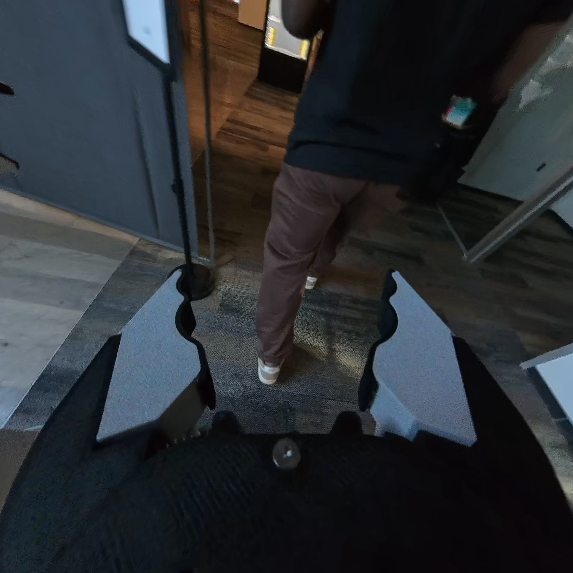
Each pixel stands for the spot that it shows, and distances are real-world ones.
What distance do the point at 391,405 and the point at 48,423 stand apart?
0.281 ft

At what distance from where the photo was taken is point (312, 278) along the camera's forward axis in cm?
146.5

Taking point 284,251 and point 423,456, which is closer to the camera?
point 423,456

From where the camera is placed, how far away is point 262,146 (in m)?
2.56

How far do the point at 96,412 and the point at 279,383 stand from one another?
113.3 cm

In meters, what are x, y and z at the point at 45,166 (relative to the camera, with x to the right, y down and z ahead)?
(-1.161, -0.577, 1.157)

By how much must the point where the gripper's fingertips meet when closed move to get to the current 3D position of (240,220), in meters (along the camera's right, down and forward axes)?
(-0.336, -0.470, 1.601)

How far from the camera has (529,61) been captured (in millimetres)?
498

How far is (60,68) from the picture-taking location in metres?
0.82

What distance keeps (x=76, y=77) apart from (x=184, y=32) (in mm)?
413

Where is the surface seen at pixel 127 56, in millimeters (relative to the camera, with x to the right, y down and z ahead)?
(-490, -709, 741)

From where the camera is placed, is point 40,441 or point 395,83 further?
point 395,83

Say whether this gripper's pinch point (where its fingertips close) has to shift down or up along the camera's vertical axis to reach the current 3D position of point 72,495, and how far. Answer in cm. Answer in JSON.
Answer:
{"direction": "down", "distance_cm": 5.5}

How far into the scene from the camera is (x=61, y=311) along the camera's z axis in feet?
3.54

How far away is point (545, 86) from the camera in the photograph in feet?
7.83

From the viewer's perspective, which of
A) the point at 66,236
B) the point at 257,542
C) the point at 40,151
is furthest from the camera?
the point at 66,236

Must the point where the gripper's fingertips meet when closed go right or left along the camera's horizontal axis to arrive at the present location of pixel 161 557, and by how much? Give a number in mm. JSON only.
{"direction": "left", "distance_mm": 20}

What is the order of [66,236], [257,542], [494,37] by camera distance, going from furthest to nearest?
[66,236]
[494,37]
[257,542]

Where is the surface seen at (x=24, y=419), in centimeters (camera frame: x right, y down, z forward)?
(-90.8, 46.2, 83.4)

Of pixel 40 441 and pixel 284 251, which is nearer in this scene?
pixel 40 441

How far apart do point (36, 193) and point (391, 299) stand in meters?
1.93

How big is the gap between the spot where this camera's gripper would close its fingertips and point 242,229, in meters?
1.62

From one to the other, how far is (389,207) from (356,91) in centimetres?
216.0

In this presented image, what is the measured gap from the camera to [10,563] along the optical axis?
40 millimetres

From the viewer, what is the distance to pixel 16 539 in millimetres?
42

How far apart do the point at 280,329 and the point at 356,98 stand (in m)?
0.72

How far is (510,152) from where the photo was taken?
279.7 cm
